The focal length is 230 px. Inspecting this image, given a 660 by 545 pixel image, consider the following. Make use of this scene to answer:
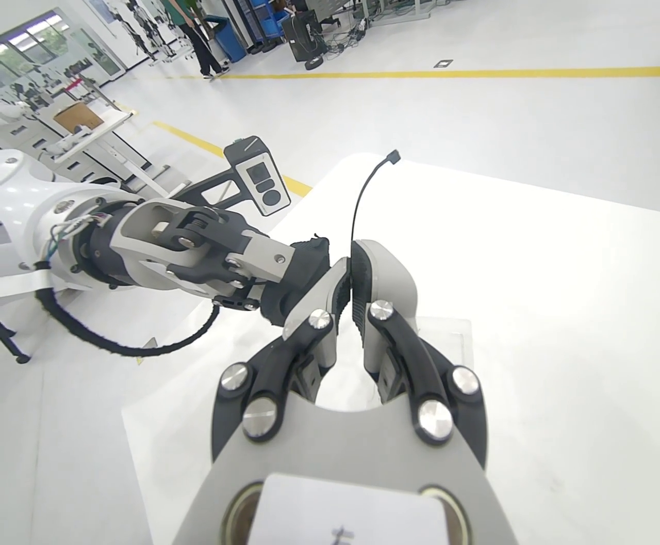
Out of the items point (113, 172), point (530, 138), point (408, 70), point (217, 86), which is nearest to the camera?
point (530, 138)

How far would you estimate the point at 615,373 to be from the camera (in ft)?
0.661

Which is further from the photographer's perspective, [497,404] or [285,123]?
[285,123]

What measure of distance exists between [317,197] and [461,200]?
26.6 centimetres

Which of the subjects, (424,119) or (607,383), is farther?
(424,119)

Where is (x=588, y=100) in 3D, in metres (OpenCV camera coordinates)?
(1.347, -0.871, 1.293)

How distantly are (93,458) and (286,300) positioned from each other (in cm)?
188.8

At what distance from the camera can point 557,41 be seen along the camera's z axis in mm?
1653

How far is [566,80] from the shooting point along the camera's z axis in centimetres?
142.3

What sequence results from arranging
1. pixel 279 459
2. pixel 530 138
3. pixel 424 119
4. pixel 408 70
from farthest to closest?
pixel 408 70
pixel 424 119
pixel 530 138
pixel 279 459

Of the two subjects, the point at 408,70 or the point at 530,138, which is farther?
the point at 408,70

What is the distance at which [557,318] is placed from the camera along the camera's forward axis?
236 millimetres

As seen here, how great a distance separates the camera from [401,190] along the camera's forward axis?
0.408 m

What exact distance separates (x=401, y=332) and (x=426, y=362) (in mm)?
13

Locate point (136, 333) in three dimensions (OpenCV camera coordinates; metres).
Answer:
(-1.385, 0.507, 1.487)

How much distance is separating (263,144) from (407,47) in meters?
3.111

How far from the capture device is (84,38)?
4727 millimetres

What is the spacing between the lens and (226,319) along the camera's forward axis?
0.365 meters

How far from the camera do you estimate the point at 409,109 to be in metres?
1.818

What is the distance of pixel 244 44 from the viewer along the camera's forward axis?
4.298 metres

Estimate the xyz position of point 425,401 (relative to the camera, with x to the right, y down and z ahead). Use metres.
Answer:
(0.020, 0.039, 0.061)

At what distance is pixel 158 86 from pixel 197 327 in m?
6.997

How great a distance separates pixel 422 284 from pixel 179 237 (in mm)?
262
